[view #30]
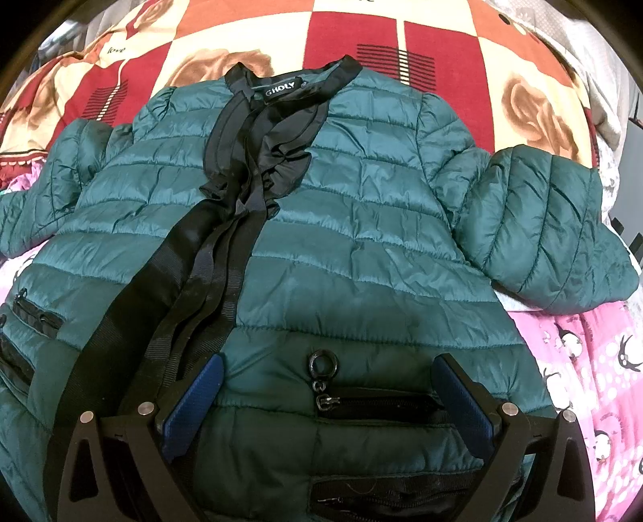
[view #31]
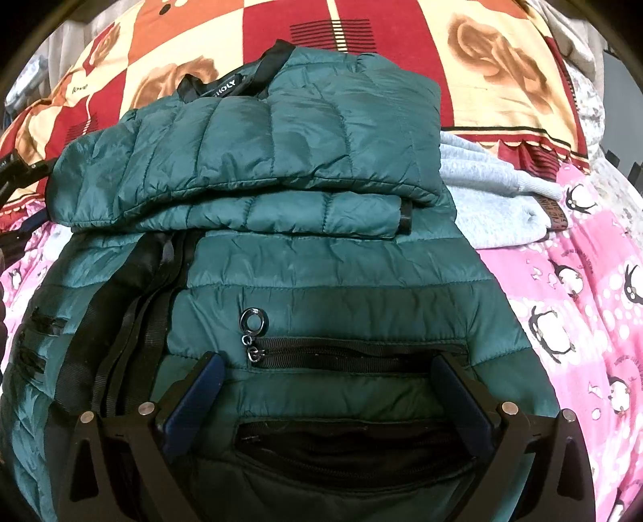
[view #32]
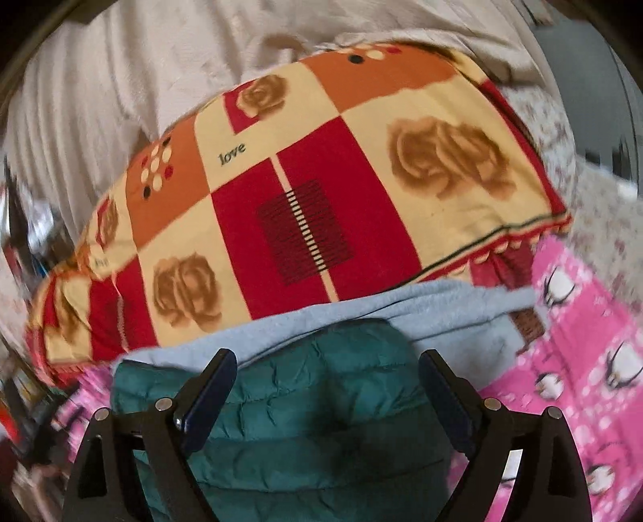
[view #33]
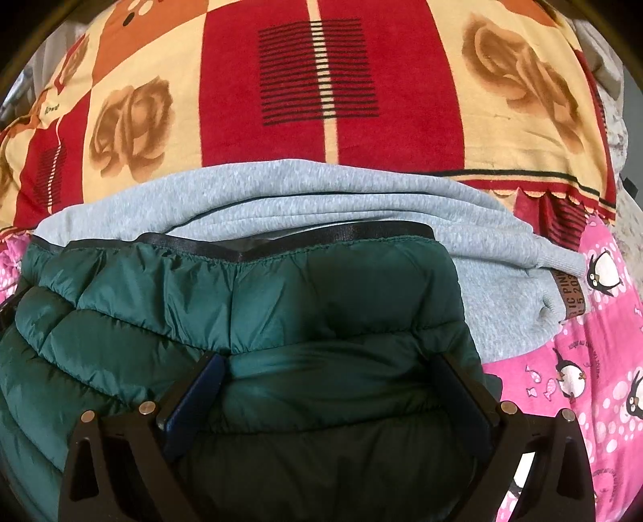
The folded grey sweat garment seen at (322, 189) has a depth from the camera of 20.5 cm.
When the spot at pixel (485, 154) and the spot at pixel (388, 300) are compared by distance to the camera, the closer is the spot at pixel (388, 300).
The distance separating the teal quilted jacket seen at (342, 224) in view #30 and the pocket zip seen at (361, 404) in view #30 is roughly 13.9 cm.
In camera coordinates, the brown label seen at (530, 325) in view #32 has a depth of 20.7 cm.
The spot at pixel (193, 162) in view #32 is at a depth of 40.2 cm.
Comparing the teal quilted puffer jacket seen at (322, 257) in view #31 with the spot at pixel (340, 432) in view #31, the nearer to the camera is the spot at pixel (340, 432) in view #31.
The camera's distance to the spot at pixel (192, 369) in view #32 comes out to 37.4 cm.
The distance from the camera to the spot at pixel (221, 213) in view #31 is 15.2 cm.
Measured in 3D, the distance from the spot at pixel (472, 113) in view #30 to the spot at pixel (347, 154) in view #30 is 20.9 cm.
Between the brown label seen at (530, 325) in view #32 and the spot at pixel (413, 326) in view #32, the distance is 15.1 cm.
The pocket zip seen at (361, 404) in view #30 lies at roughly 9.2 cm from the camera.
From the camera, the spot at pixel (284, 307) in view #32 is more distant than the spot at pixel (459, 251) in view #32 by 7.5 cm.
